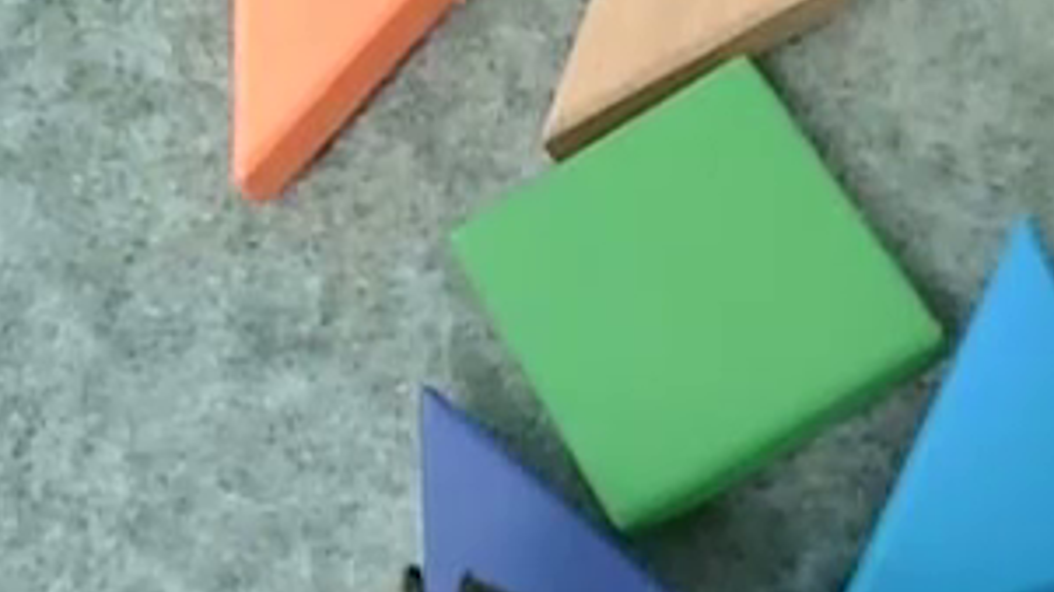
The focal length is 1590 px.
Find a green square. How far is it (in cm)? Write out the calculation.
Pixel: (688, 285)
Edge pixels: (536, 389), (848, 201)
Apparent size = √((848 - 536)² + (389 - 201)²) = 364 px
Real size ≈ 3.4 cm
Distance from the camera = focal length × real size / apparent size = 1590 × 3.4 / 364 = 14.9 cm
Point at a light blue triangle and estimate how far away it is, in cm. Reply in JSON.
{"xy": [1020, 509], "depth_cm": 13.5}
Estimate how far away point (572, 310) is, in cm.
14.9
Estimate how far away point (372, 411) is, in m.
0.163
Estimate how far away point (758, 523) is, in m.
0.156
